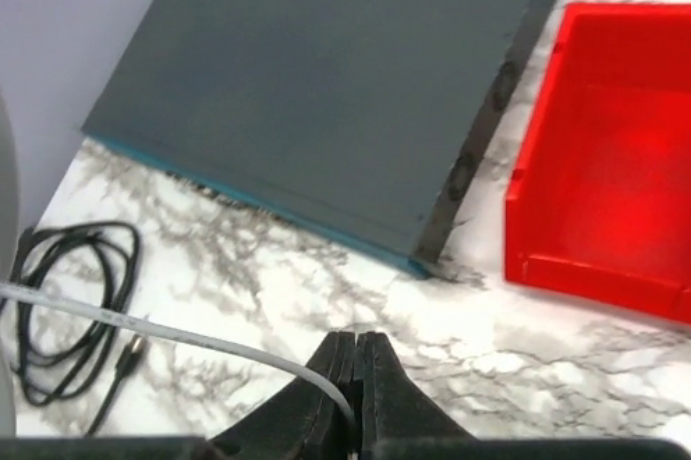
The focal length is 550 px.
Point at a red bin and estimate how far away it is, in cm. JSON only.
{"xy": [642, 145], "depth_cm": 38.1}
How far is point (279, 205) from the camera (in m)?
0.453
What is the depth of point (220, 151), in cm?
50.1
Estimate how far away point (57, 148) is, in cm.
69.4
